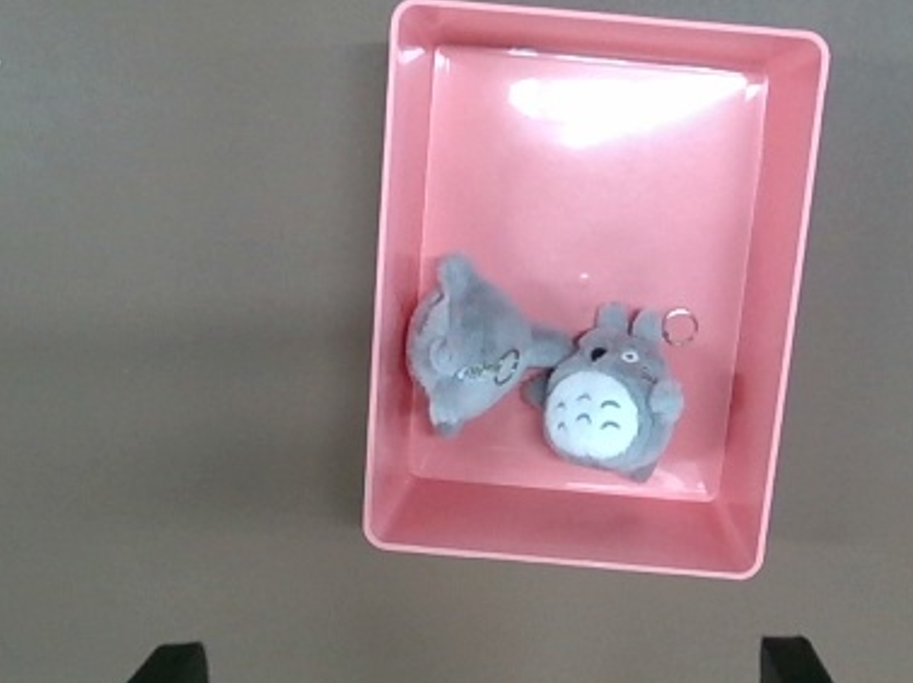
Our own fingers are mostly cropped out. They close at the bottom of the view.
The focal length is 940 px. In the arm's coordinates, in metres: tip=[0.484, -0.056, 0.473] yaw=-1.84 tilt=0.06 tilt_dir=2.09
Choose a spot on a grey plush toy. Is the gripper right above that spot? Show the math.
Grey plush toy: pixel (474, 346)
Where the gripper would land: (553, 291)
Offset right in the image: about -0.046 m
Offset up in the image: about -0.023 m
Image right, in the arm's axes = (cos(yaw), sin(yaw)) = (cos(-1.84), sin(-1.84)) = (-0.266, -0.964)
Image up, in the arm's axes = (-sin(yaw), cos(yaw)) = (0.964, -0.266)
Move = offset right * image right + offset up * image up = -0.046 * (-0.266, -0.964) + (-0.023) * (0.964, -0.266) = (-0.010, 0.050) m
New position = tip + move = (0.484, -0.056) + (-0.010, 0.050) = (0.474, -0.006) m
Length of the move = sqrt((-0.010)^2 + 0.050^2) = 0.051 m
Lined up (within 0.02 m)? 0.051 >= 0.02, so no
